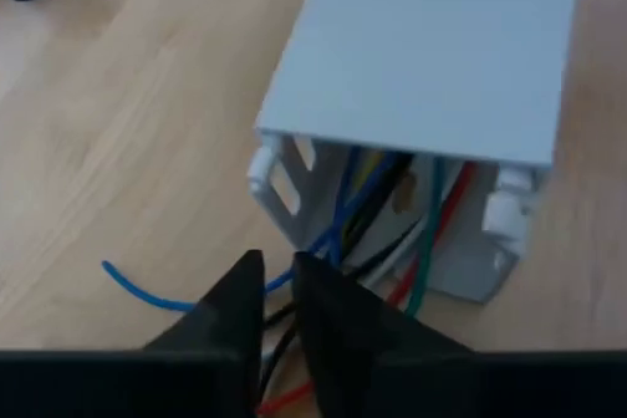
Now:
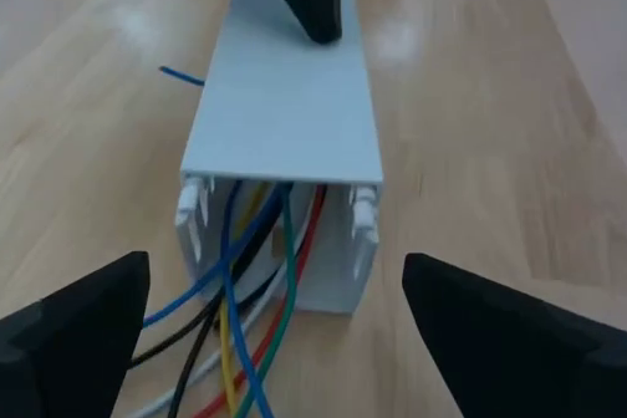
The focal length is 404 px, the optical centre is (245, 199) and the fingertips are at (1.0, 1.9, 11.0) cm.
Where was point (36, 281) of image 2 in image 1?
[179, 194]
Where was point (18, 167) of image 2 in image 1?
[164, 70]
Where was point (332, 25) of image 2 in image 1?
out of view
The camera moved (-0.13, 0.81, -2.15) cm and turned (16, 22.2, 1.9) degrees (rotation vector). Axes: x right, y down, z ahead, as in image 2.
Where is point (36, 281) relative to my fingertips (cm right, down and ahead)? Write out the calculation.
Match in image 1: (179, 194)
Lens distortion: small
With the camera's turn undone = (179, 194) rotated by (-16, -22.2, -1.9) degrees = (-8, 325)
Parallax in x = -8 - 36 = -44 px
Pixels from centre = -8 - 245 = -253 px
Depth = (focal length * move right - pixels from centre * move ahead) / parallax = (404 * (-0.13) - (-253) * (-2.15)) / (-44) = (-52.52 - 543.95) / (-44) = -596.47 / (-44) = 13.6 cm
Right of the camera = (x - centre x) * depth / focal length = (36 - 245) * 13.6 / 404 = -7.0 cm
Down from the camera = (y - centre y) * depth / focal length = (281 - 199) * 13.6 / 404 = 2.8 cm
From the fingertips = (right, down, depth) - fingertips = (-7.0, 2.8, 13.6) - (1.0, 1.9, 11.0) = (-8.0, 0.9, 2.6) cm
Would closing now pinch that exact spot? no
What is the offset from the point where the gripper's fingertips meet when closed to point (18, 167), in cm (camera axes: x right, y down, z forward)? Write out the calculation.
Match in image 1: (164, 70)
Lens distortion: small
With the camera's turn undone = (164, 70) rotated by (-16, -22.2, -1.9) degrees = (-17, 183)
Parallax in x = -17 - 18 = -35 px
Pixels from centre = -17 - 245 = -262 px
Depth = (focal length * move right - pixels from centre * move ahead) / parallax = (404 * (-0.13) - (-262) * (-2.15)) / (-35) = (-52.52 - 563.3) / (-35) = -615.82 / (-35) = 17.6 cm
Right of the camera = (x - centre x) * depth / focal length = (18 - 245) * 17.6 / 404 = -9.9 cm
Down from the camera = (y - centre y) * depth / focal length = (167 - 199) * 17.6 / 404 = -1.4 cm
From the fingertips = (right, down, depth) - fingertips = (-9.9, -1.4, 17.6) - (1.0, 1.9, 11.0) = (-10.9, -3.3, 6.6) cm
Would closing now pinch that exact spot? no
